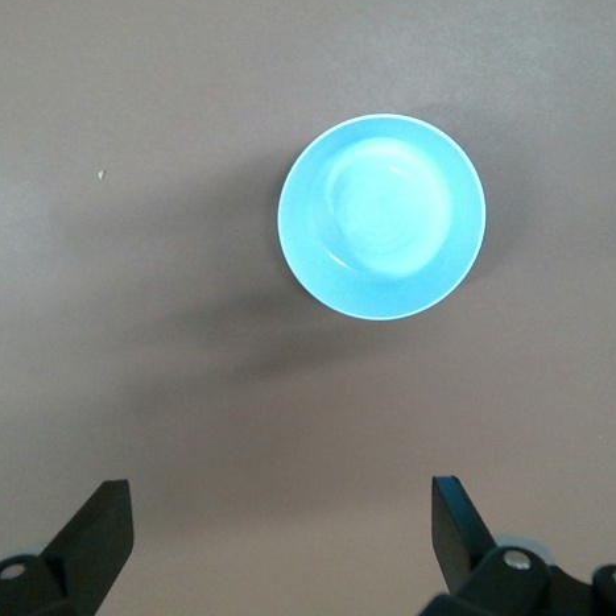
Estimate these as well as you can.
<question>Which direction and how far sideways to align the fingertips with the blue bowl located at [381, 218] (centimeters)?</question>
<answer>5.7 centimeters right</answer>
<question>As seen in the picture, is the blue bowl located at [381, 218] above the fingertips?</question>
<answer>yes</answer>
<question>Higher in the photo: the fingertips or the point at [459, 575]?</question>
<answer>the fingertips</answer>
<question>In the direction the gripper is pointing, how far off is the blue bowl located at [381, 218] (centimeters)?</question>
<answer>18.9 centimeters</answer>
